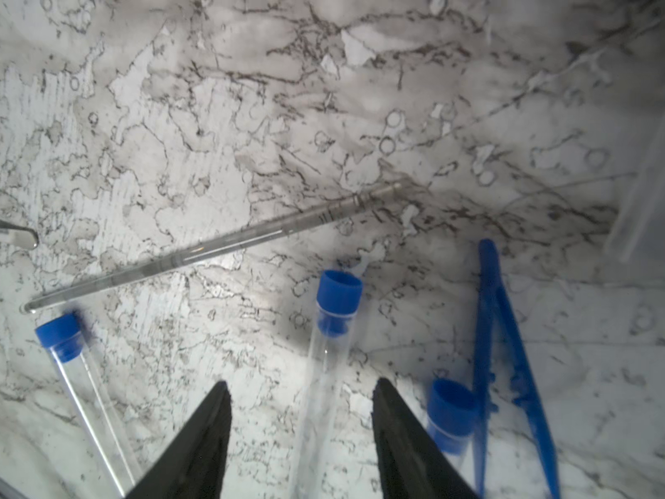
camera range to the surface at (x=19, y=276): 13.1 centimeters
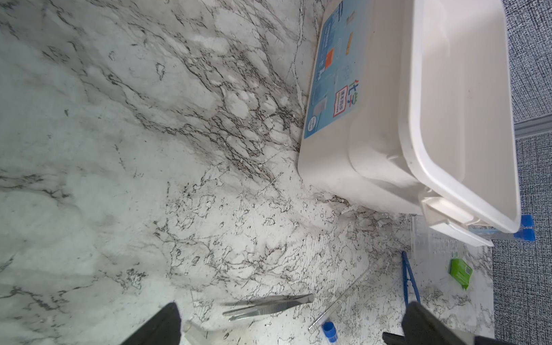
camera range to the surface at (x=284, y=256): 27.6 centimeters
